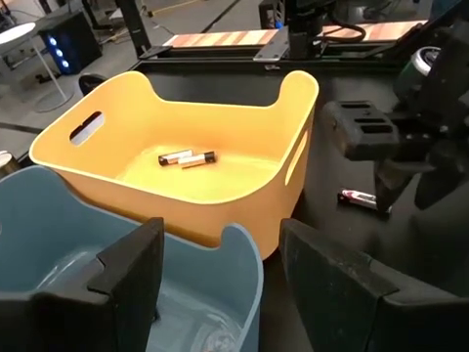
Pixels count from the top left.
<question>The yellow bin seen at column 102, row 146 within 68 cm of the fingers' ends? Format: JSON</question>
<answer>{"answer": true}</answer>
